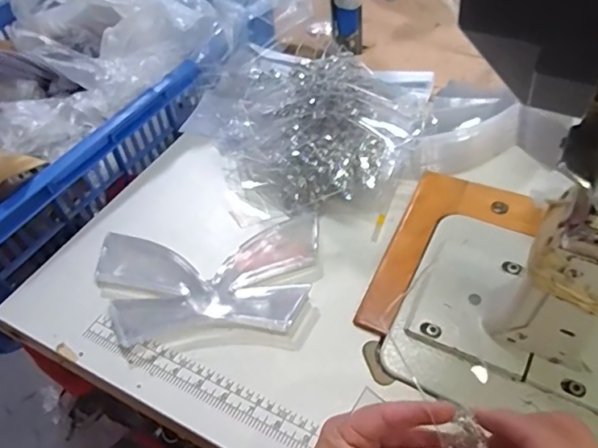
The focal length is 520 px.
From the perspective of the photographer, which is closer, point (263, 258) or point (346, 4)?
point (263, 258)

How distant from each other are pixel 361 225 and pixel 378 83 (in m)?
0.22

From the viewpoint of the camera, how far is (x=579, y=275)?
316mm

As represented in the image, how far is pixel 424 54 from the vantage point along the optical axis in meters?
0.81

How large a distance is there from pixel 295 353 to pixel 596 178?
278 millimetres

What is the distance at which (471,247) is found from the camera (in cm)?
49.1

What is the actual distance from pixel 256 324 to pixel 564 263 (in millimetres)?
264

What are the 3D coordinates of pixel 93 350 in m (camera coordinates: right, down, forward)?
(-0.187, 0.114, 0.474)

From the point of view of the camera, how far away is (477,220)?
512 millimetres

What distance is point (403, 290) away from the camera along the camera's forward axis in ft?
1.58

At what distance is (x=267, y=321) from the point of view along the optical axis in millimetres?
477

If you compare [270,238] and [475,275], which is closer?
[475,275]

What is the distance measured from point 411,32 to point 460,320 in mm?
555

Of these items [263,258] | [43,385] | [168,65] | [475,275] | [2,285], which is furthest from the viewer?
[43,385]

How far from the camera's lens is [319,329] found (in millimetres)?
471

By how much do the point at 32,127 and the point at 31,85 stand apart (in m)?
0.17

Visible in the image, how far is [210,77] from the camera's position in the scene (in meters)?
0.71

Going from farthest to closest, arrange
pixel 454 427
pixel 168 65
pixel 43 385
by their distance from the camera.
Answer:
pixel 43 385
pixel 168 65
pixel 454 427

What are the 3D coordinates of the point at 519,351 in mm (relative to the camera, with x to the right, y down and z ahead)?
(178, 103, 424)

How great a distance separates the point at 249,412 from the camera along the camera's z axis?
425 millimetres

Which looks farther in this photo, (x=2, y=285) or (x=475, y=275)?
(x=2, y=285)

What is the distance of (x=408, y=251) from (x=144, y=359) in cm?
26.2

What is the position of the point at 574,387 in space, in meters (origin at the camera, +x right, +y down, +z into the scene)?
(0.211, 0.125, 0.401)
